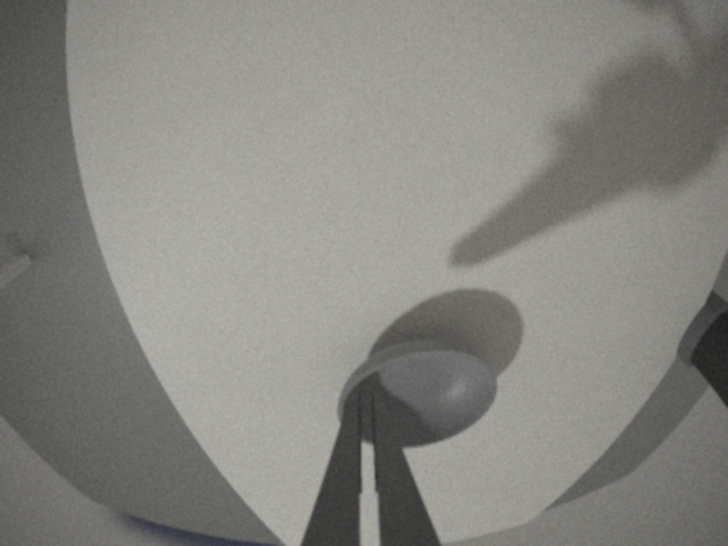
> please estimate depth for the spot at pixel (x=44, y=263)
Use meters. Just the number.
1.011
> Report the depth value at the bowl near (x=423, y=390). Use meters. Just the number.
0.205
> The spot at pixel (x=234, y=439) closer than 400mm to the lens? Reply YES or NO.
YES
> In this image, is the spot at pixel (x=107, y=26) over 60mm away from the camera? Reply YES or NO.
YES
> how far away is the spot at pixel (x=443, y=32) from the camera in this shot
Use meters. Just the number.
0.106
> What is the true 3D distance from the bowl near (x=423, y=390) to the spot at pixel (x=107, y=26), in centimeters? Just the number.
28.1
